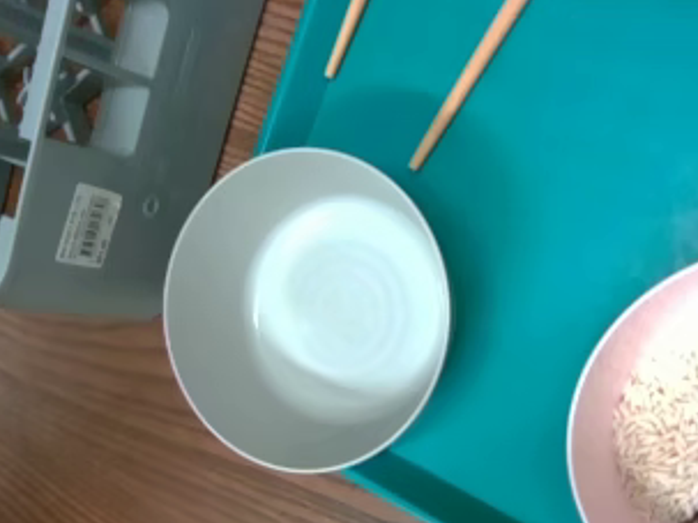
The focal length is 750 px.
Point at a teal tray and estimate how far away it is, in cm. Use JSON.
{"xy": [687, 127], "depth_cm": 25.1}
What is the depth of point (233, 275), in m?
0.320
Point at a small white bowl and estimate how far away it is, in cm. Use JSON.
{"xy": [305, 289], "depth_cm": 32.3}
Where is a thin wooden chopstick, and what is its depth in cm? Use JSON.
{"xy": [468, 81], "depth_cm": 28.4}
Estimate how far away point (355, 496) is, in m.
0.324
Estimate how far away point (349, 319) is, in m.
0.314
